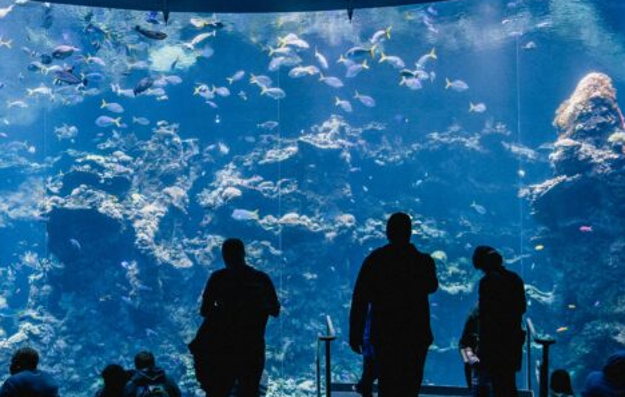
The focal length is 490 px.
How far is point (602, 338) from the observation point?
1728 centimetres

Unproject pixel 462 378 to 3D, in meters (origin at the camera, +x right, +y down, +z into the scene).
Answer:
(7.61, 9.31, 25.11)

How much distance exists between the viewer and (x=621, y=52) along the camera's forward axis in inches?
1330

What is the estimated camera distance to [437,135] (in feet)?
98.2

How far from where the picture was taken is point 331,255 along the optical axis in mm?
22147

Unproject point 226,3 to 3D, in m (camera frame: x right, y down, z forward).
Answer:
(-1.12, -2.43, 6.31)

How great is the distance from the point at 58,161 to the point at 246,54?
53.8 ft

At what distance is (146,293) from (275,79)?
1883 cm

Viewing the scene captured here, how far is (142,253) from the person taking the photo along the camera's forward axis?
18548 mm

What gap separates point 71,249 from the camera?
18.7 m

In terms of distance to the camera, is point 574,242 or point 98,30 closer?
point 98,30

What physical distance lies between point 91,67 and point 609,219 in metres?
26.1

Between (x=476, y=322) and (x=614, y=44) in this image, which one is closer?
(x=476, y=322)

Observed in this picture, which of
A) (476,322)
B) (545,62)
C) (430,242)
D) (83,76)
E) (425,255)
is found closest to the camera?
(425,255)

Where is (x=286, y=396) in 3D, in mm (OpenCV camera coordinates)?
(-999, 7307, 17391)

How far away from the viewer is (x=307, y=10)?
6.76 m

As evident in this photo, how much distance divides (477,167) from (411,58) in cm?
794

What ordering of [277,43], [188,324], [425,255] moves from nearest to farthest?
1. [425,255]
2. [188,324]
3. [277,43]

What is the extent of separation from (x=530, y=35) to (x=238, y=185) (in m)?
21.2

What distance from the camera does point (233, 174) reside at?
23731 mm

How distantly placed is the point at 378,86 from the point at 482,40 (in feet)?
22.4

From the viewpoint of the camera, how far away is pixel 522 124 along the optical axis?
37.0 m

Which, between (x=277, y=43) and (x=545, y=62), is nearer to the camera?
(x=277, y=43)
